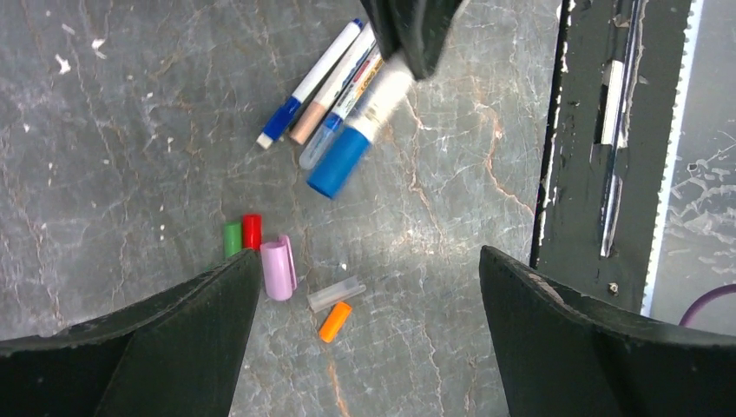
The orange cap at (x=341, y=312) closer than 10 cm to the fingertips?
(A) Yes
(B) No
(B) No
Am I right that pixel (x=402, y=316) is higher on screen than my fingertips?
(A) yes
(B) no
(B) no
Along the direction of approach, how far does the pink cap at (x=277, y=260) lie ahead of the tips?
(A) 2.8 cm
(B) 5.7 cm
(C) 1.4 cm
(B) 5.7 cm
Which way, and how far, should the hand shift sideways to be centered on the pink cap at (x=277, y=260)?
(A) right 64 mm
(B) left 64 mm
(B) left 64 mm
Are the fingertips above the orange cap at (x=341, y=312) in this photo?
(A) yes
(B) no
(A) yes
